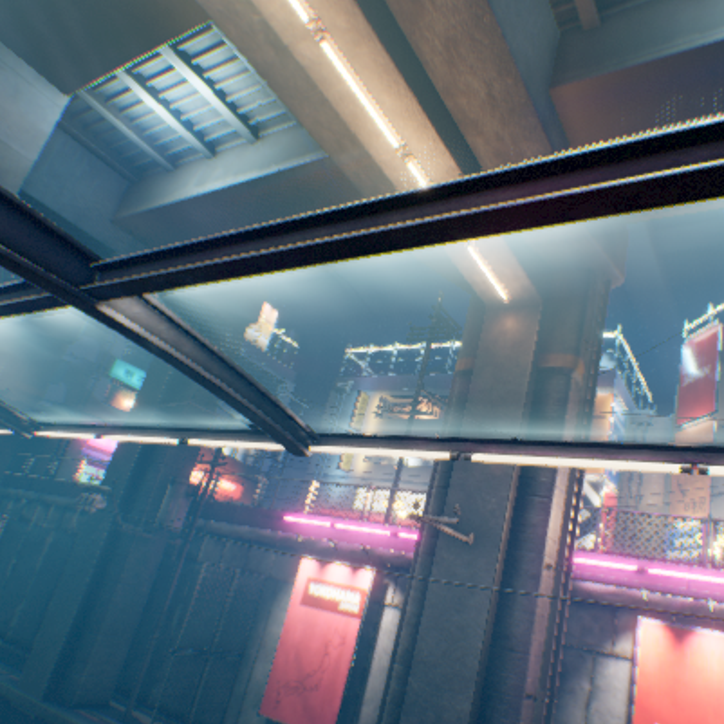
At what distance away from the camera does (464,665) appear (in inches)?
426

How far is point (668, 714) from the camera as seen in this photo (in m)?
9.97

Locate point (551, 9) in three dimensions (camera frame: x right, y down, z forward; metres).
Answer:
(3.52, -6.36, 10.82)

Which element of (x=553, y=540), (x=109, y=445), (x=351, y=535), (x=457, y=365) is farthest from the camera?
(x=109, y=445)

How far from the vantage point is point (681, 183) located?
243 centimetres

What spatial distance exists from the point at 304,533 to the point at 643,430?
2044cm

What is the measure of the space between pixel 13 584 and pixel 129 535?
1122 cm

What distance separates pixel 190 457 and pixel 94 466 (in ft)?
64.9

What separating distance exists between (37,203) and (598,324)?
51.2 ft

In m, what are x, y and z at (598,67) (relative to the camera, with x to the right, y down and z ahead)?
(4.12, -5.03, 10.03)

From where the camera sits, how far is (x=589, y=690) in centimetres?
1155

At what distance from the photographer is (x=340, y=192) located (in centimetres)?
1478

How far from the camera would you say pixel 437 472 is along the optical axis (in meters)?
13.9

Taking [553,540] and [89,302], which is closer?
[89,302]

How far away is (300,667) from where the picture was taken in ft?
50.6

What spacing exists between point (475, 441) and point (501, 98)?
660cm

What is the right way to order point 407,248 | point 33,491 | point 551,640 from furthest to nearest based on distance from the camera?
1. point 33,491
2. point 551,640
3. point 407,248

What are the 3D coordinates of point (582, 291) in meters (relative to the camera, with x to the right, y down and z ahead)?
(5.44, -1.69, 13.79)

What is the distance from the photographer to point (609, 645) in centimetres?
1169

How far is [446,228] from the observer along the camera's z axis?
319 centimetres

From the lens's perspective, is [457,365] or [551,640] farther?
[457,365]

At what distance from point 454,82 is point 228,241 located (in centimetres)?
711

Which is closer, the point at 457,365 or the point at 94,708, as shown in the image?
the point at 457,365
